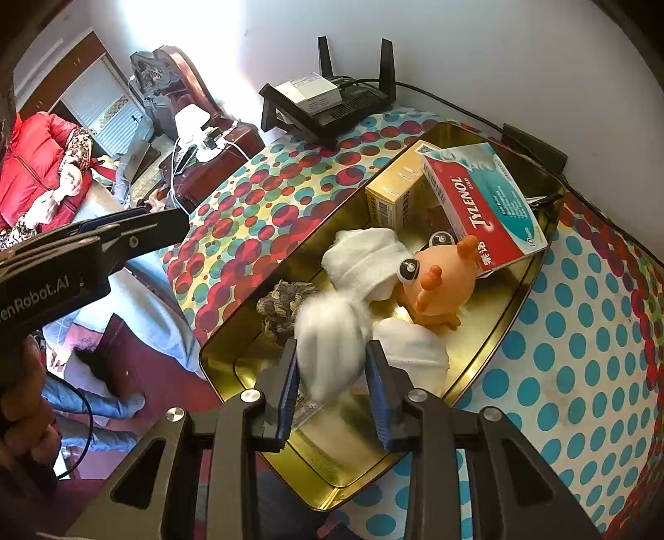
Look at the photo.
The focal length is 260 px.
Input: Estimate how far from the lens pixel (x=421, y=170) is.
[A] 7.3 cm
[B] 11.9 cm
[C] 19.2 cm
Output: [C] 19.2 cm
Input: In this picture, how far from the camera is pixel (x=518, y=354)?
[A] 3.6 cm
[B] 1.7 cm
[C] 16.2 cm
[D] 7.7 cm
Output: [C] 16.2 cm
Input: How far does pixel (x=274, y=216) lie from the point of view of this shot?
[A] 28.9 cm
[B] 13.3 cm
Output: [A] 28.9 cm
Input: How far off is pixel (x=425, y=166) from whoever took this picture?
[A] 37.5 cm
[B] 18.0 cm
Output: [B] 18.0 cm
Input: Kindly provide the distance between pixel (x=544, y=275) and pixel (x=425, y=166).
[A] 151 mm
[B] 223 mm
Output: [A] 151 mm
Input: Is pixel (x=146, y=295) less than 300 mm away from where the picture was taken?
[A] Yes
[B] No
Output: [B] No
